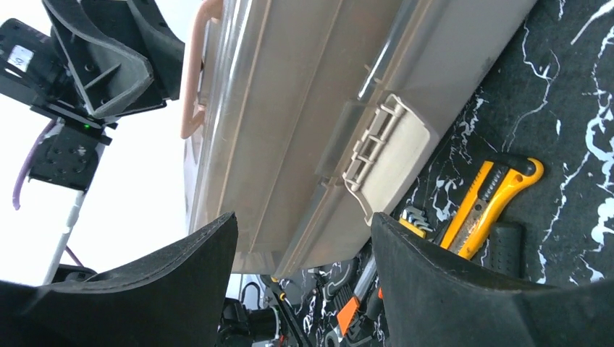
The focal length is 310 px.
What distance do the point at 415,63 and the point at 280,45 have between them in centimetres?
9.4

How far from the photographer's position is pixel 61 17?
0.772 ft

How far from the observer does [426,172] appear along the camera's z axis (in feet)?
1.058

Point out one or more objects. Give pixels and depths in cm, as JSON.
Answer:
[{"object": "yellow utility knife", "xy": [492, 199], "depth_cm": 24.0}]

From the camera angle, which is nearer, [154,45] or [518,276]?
[518,276]

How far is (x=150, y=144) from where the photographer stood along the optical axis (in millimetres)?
736

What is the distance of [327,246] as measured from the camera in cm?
35.6

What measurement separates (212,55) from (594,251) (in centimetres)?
29.6

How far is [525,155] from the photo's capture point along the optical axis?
0.236m

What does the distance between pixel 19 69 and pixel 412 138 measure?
35.8 cm

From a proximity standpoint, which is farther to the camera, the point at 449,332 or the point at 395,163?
the point at 395,163

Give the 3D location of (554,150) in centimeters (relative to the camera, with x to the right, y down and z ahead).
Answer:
(17.3, -1.9, 21.8)

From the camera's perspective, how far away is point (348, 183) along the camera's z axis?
0.271 metres

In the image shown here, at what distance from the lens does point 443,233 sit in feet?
0.947

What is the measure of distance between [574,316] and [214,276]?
0.325ft

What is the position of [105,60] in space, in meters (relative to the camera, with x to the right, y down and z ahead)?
(-0.159, -0.092, 0.244)

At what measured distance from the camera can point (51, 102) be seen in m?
0.316

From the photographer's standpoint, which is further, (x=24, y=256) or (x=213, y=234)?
(x=24, y=256)
